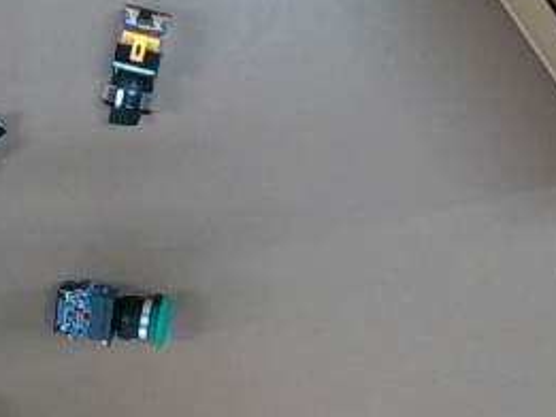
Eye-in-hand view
**Can you measure the point at x=512, y=292 to the point at x=26, y=79? Answer in inches.**
14.8

**Can you measure the point at x=154, y=15 to the point at x=128, y=345? Answer in inches.**
9.3

**Can you measure the point at x=194, y=103 to the point at x=135, y=139? Answer in inches.**
1.9

